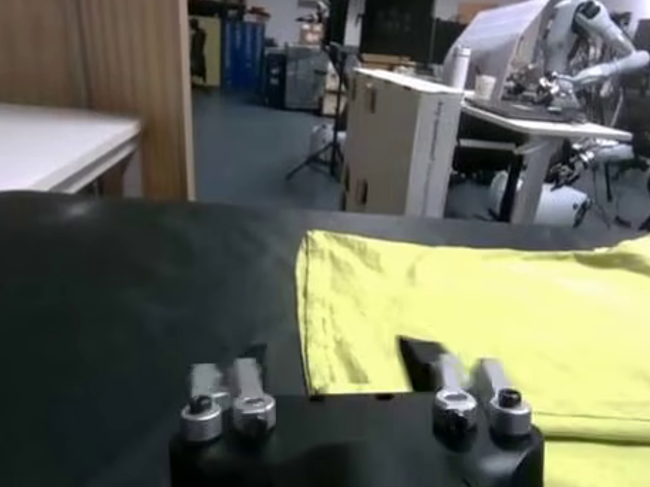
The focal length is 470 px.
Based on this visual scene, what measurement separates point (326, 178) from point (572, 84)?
1.700 metres

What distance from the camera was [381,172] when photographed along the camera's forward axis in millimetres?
1382

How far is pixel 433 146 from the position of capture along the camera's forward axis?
115.6cm

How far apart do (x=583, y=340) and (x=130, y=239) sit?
40.2 cm

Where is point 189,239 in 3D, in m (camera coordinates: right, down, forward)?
(-0.133, -0.004, 0.456)

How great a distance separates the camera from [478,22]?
271.7 centimetres

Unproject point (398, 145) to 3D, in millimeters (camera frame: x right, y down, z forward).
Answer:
(197, -262, 1246)

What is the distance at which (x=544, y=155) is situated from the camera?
1.441 metres

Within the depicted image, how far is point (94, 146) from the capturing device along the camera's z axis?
774mm

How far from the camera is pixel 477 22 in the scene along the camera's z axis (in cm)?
274.0

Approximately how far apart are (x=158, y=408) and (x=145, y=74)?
93.0 centimetres

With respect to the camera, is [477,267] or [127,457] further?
[477,267]

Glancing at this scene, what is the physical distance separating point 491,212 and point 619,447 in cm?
285.2

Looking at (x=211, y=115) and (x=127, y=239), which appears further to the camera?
(x=211, y=115)

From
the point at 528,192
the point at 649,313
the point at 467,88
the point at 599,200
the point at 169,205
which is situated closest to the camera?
the point at 649,313

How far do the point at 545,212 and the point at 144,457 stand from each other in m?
2.829

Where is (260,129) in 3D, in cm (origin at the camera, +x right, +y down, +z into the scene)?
(-66.6, -117.9, 482.9)

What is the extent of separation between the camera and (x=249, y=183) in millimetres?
3228

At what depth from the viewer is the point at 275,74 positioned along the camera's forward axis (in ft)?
20.514

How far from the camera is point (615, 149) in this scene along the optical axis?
79.77 inches

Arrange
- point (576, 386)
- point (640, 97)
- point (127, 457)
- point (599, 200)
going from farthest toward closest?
point (640, 97), point (599, 200), point (576, 386), point (127, 457)

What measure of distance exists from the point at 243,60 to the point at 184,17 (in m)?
6.425

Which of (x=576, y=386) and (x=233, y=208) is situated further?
(x=233, y=208)
